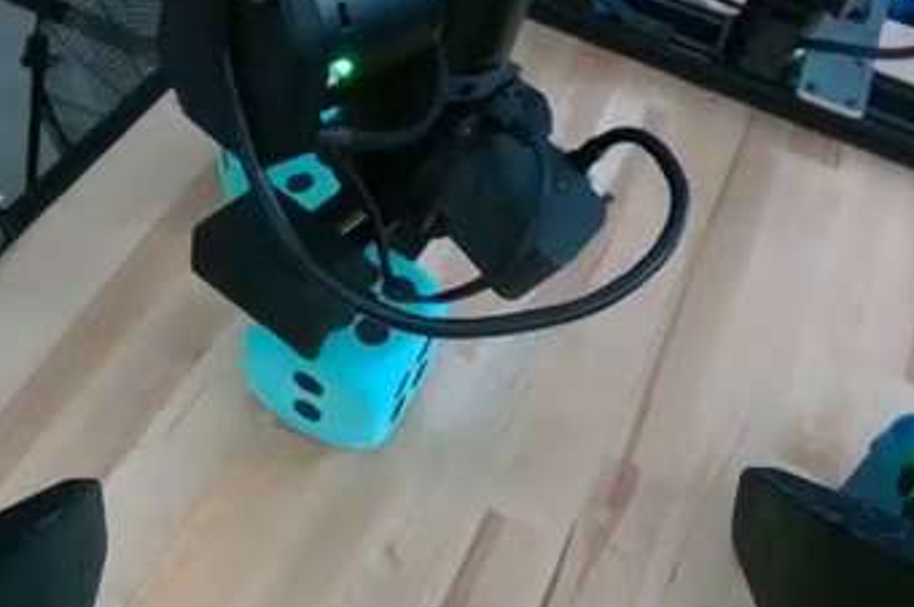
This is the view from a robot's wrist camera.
The separation between the fingertips and the teal die at x=340, y=377 measures 30.5 centimetres.
